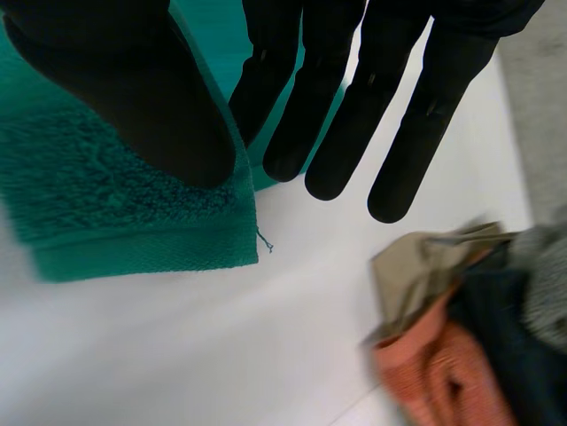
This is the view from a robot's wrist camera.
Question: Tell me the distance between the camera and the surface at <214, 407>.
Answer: 0.221 meters

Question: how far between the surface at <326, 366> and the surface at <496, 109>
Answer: 0.478 meters

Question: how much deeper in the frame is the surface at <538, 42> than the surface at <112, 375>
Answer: 0.350 meters

